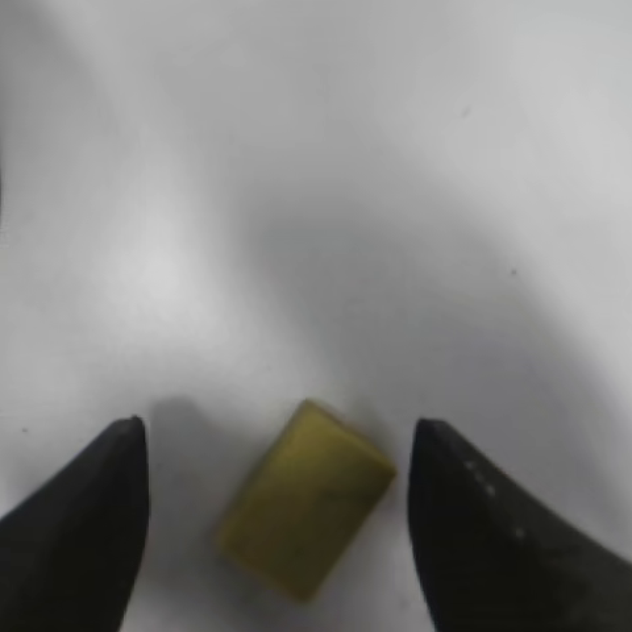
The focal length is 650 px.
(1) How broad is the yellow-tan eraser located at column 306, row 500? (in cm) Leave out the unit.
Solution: 2.4
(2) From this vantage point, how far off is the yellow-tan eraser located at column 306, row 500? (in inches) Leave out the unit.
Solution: 5.1
